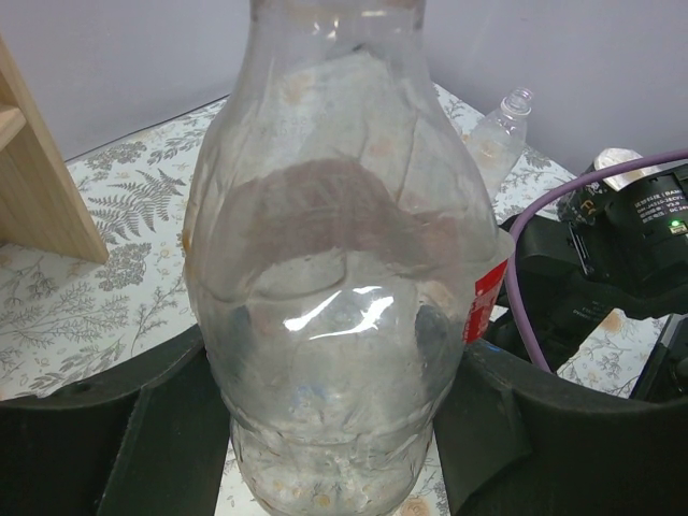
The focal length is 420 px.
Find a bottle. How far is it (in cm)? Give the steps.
Location: (496, 144)
Endpoints: (476, 125), (521, 152)
Apparent size = √((521 − 476)² + (152 − 125)²) = 52 px
Actual size ≈ 6.1 cm
Distance = focal length × actual size ÷ apparent size = 420 × 6.1 ÷ 52 = 49.3 cm
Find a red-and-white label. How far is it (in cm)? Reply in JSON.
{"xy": [488, 285], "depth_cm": 8.1}
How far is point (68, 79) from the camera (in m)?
0.51
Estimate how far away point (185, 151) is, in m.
0.60
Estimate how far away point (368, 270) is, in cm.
7.7
